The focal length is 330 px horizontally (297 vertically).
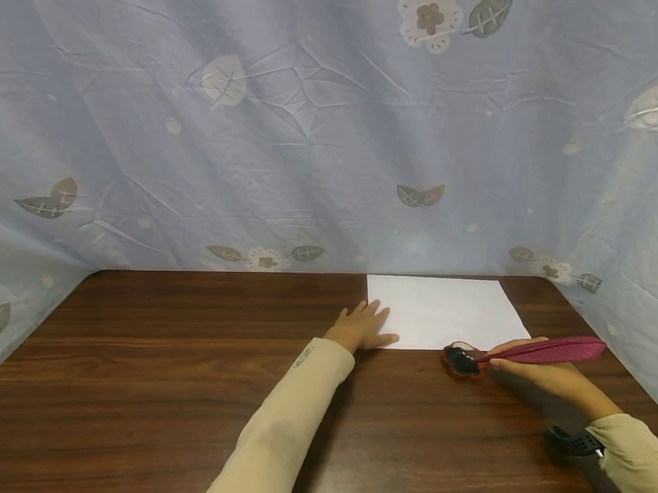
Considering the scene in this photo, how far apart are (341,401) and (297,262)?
0.324 metres

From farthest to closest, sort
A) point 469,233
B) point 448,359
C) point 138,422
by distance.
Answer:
point 469,233, point 448,359, point 138,422

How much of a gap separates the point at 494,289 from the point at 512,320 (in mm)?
104

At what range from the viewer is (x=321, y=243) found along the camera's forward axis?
0.673 m

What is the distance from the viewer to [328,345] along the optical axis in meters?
0.427

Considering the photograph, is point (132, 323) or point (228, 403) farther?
point (132, 323)

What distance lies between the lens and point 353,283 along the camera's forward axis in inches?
27.81

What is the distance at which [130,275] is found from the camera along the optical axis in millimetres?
719

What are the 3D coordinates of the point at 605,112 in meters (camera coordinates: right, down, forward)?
(0.397, -0.213, 0.446)

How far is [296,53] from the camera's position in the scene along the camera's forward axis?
0.436 m

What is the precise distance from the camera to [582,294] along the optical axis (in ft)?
2.120

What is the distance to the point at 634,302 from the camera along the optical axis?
502mm

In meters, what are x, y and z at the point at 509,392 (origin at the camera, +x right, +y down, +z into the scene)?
(0.280, 0.251, 0.493)

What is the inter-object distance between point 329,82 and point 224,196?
0.889 feet

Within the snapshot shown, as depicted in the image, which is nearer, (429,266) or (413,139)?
(413,139)

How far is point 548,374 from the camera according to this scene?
42.2 centimetres

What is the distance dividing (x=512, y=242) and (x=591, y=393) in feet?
1.166

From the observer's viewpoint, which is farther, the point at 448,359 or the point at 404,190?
the point at 404,190

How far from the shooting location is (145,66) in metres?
0.448

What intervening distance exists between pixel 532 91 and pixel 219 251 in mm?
622

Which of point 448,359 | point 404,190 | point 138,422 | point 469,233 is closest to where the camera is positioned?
point 138,422

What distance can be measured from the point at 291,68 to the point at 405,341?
0.500 metres

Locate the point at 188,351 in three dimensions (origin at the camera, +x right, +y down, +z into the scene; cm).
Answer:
(-22.4, 18.8, 54.9)
